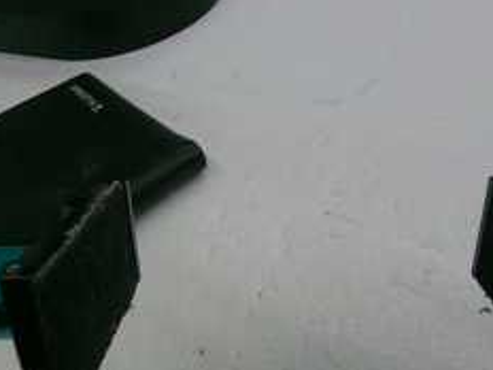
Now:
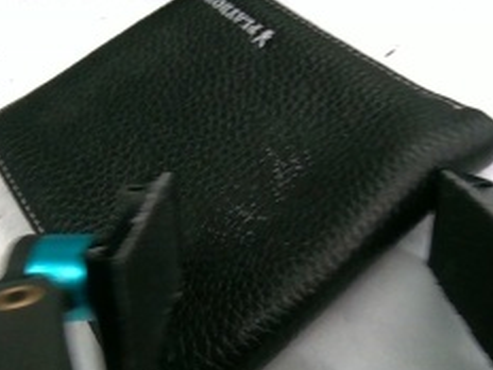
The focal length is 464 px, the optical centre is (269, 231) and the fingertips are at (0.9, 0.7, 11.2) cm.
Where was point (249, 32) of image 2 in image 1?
[90, 105]
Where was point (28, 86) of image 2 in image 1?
out of view
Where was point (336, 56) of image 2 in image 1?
[132, 116]
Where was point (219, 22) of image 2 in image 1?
[75, 100]
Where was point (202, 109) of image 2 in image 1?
[52, 144]
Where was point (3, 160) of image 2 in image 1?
out of view
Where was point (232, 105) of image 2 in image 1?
[69, 141]
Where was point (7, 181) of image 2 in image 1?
out of view
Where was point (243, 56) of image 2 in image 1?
[83, 117]
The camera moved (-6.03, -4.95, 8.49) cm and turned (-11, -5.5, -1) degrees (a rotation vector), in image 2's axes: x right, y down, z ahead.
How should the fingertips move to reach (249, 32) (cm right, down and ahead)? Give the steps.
Same point in image 1: (90, 105)
Lens distortion: small
Without the rotation = (90, 105) rotated by (11, 5.5, 1) degrees = (132, 6)
Disparity in x = 132 − 249 = -117 px
Pixels from centre = 132 − 269 = -137 px
Depth = (focal length × move right − pixels from centre × move ahead) / disparity = (464 × (-6.03) − (-137) × 8.49) / (-117) = (-2797.92 − (-1163.13)) / (-117) = -1634.79 / (-117) = 14.0 cm
Right of the camera = (x − centre x) × depth / focal length = (249 − 269) × 14.0 / 464 = -0.6 cm
Down from the camera = (y − centre y) × depth / focal length = (32 − 231) × 14.0 / 464 = -6.0 cm
From the fingertips = (right, down, depth) − fingertips = (-0.6, -6.0, 14.0) − (0.9, 0.7, 11.2) = (-1.5, -6.7, 2.8) cm
Is that point where the fingertips would close? no
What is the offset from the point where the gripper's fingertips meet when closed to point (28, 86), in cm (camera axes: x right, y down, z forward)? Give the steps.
Same point in image 1: out of view, so can't triangulate
Depth by eye ≈ 16.9 cm
Right of the camera = (x − centre x) × depth / focal length = (28 − 269) × 16.9 / 464 = -8.8 cm
Down from the camera = (y − centre y) × depth / focal length = (86 − 231) × 16.9 / 464 = -5.3 cm
From the fingertips = (right, down, depth) − fingertips = (-8.8, -5.3, 16.9) − (0.9, 0.7, 11.2) = (-9.7, -6.0, 5.7) cm
Is that point where the fingertips would close? no
